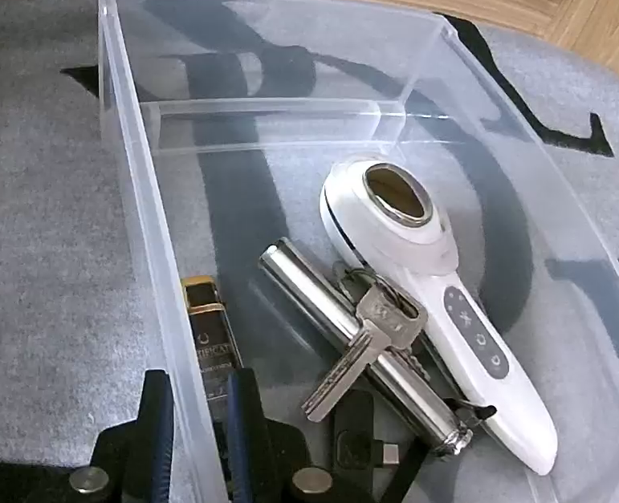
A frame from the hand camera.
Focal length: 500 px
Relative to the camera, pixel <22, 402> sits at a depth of 0.138 m.
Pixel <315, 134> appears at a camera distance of 0.252 m.
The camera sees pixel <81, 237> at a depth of 0.181 m.
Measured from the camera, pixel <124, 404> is 0.151 m away.
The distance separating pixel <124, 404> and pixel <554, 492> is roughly 0.185 m.
